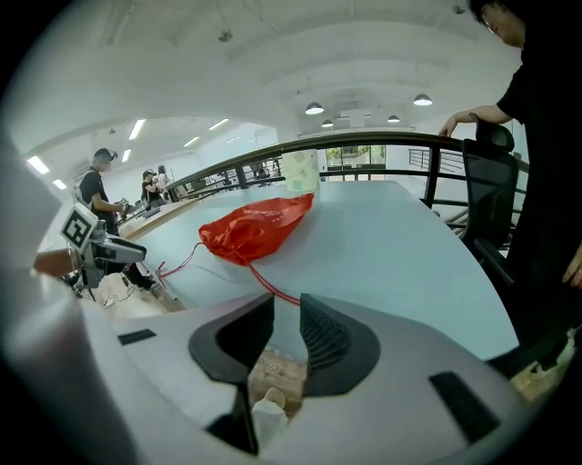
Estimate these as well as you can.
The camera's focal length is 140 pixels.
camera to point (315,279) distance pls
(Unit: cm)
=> 19.0 centimetres or so.
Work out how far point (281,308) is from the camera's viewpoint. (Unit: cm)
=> Around 15.8 centimetres.
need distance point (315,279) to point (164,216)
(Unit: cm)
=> Looks like 134.8 centimetres.
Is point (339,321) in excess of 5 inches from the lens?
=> no
